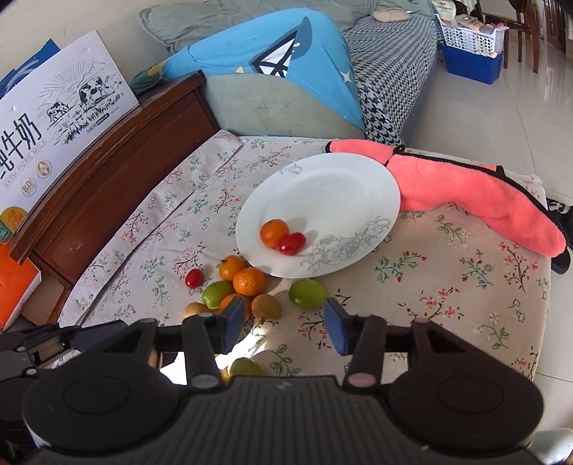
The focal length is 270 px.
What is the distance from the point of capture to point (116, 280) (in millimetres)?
390

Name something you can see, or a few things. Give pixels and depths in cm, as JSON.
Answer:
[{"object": "pink towel", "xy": [465, 193], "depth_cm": 23.1}, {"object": "white plate", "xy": [322, 193], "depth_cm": 34.2}, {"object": "tabletop", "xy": [448, 285], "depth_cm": 21.8}]

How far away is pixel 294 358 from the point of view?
0.734 feet

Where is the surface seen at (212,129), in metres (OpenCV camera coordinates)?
(-0.157, -0.250, 0.547)

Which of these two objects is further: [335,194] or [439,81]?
[439,81]

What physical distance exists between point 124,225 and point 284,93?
36.3 centimetres

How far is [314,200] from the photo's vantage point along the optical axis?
13.36 inches

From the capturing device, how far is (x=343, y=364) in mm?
207

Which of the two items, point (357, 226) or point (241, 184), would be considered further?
point (241, 184)

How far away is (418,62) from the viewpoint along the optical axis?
764 millimetres

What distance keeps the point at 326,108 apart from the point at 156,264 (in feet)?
1.20

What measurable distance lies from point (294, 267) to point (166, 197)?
0.999 feet

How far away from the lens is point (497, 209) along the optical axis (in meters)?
0.22

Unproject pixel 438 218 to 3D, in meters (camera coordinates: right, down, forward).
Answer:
(0.179, -0.026, 0.269)

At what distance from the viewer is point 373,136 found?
50.0 centimetres

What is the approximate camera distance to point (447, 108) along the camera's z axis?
0.98 meters

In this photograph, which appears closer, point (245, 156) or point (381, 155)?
point (381, 155)

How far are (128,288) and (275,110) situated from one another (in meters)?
0.40
